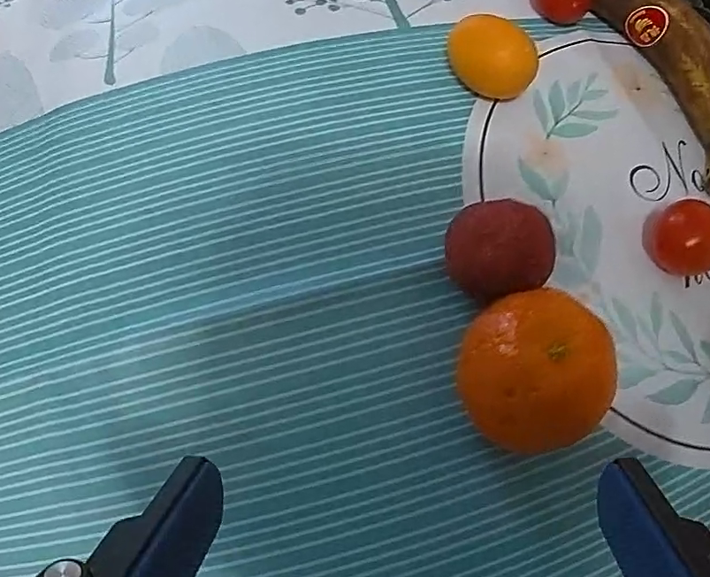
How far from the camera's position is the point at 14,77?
20.5 cm

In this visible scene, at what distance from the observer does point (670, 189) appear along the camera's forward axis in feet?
0.632

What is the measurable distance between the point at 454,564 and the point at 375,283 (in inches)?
3.55

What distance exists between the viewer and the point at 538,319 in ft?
0.444

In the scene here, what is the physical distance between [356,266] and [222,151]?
67 mm

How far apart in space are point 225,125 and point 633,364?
170 mm

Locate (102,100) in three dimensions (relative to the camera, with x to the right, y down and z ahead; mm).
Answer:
(-105, -78, 199)

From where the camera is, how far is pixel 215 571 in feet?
0.459

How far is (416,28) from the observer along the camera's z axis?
217 millimetres

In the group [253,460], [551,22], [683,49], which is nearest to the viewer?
[253,460]

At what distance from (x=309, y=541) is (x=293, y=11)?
0.689ft

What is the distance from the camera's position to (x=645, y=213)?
0.188 meters

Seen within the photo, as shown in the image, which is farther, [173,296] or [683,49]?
[683,49]

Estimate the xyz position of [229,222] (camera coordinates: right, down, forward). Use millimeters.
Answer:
(-43, -22, 180)

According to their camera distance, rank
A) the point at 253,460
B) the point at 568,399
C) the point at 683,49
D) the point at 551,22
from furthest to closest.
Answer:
the point at 551,22
the point at 683,49
the point at 253,460
the point at 568,399

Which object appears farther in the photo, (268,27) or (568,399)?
(268,27)

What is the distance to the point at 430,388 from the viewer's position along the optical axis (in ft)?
0.532

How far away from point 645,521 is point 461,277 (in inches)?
3.46

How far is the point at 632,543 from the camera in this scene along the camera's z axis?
3.40 inches

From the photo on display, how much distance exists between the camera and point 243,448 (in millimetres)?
154

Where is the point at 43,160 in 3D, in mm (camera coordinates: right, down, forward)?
(-125, -52, 188)

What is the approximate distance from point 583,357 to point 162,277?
0.131 m
